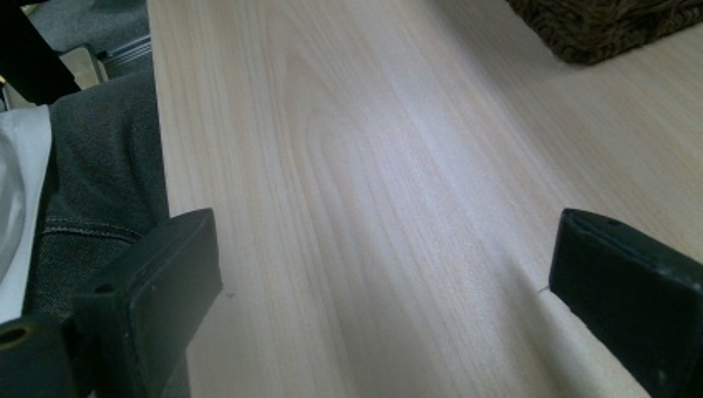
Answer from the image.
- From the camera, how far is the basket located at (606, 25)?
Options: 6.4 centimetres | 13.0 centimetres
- 13.0 centimetres
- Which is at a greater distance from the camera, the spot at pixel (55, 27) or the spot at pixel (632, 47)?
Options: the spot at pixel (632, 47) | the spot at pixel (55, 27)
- the spot at pixel (55, 27)
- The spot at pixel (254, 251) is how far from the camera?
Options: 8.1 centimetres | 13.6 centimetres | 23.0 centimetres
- 13.6 centimetres
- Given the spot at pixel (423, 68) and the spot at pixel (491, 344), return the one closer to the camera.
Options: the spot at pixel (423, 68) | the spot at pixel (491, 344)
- the spot at pixel (491, 344)
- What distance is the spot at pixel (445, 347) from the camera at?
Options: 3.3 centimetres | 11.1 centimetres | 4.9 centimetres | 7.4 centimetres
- 11.1 centimetres
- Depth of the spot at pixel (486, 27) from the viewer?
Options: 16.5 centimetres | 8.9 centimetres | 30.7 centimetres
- 16.5 centimetres
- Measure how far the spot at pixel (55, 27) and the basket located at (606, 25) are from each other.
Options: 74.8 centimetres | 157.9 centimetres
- 157.9 centimetres
